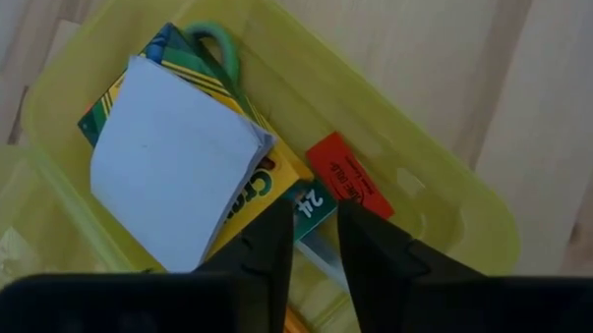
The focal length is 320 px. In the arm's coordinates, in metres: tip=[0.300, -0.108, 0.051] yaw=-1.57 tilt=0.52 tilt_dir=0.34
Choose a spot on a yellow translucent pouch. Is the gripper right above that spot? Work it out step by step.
Yellow translucent pouch: at (435, 177)
Going straight down, the gripper lands at: (328, 211)
Error right in the picture ≈ 0.055 m
Error up in the picture ≈ 0.017 m
Picture right, in the arm's axes = (cos(yaw), sin(yaw)) = (cos(-1.57), sin(-1.57)) = (0.001, -1.000)
Picture up, in the arm's axes = (-sin(yaw), cos(yaw)) = (1.000, 0.001)
Move = error right × picture right + error up × picture up = 0.055 × (0.001, -1.000) + 0.017 × (1.000, 0.001) = (0.017, -0.055) m
Target = tip + move = (0.300, -0.108) + (0.017, -0.055) = (0.317, -0.163) m
Length of the move = √(0.017² + (-0.055)²) = 0.058 m
Lined up (within 0.02 m)? 0.058 ≥ 0.02, so no
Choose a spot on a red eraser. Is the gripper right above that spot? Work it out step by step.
Red eraser: at (348, 177)
Going straight down, the gripper lands at: (328, 211)
Error right in the picture ≈ 0.010 m
Error up in the picture ≈ 0.016 m
Picture right, in the arm's axes = (cos(yaw), sin(yaw)) = (cos(-1.57), sin(-1.57)) = (0.001, -1.000)
Picture up, in the arm's axes = (-sin(yaw), cos(yaw)) = (1.000, 0.001)
Move = error right × picture right + error up × picture up = 0.010 × (0.001, -1.000) + 0.016 × (1.000, 0.001) = (0.016, -0.010) m
Target = tip + move = (0.300, -0.108) + (0.016, -0.010) = (0.316, -0.118) m
Length of the move = √(0.016² + (-0.010)²) = 0.019 m
Lined up (within 0.02 m)? 0.019 < 0.02, so yes
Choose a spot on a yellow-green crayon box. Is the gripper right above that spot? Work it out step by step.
Yellow-green crayon box: at (282, 177)
Going straight down, the gripper lands at: (328, 211)
Error right in the picture ≈ -0.018 m
Error up in the picture ≈ 0.015 m
Picture right, in the arm's axes = (cos(yaw), sin(yaw)) = (cos(-1.57), sin(-1.57)) = (0.001, -1.000)
Picture up, in the arm's axes = (-sin(yaw), cos(yaw)) = (1.000, 0.001)
Move = error right × picture right + error up × picture up = -0.018 × (0.001, -1.000) + 0.015 × (1.000, 0.001) = (0.015, 0.018) m
Target = tip + move = (0.300, -0.108) + (0.015, 0.018) = (0.315, -0.090) m
Length of the move = √(0.015² + 0.018²) = 0.023 m
Lined up (within 0.02 m)? 0.023 ≥ 0.02, so no
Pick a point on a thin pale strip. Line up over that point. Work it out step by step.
Thin pale strip: at (326, 262)
Going straight down, the gripper lands at: (328, 211)
Error right in the picture ≈ -0.003 m
Error up in the picture ≈ -0.027 m
Picture right, in the arm's axes = (cos(yaw), sin(yaw)) = (cos(-1.57), sin(-1.57)) = (0.001, -1.000)
Picture up, in the arm's axes = (-sin(yaw), cos(yaw)) = (1.000, 0.001)
Move = error right × picture right + error up × picture up = -0.003 × (0.001, -1.000) + (-0.027) × (1.000, 0.001) = (-0.027, 0.003) m
Target = tip + move = (0.300, -0.108) + (-0.027, 0.003) = (0.273, -0.105) m
Length of the move = √((-0.027)² + 0.003²) = 0.027 m
Lined up already (within 0.02 m)? 0.027 ≥ 0.02, so no
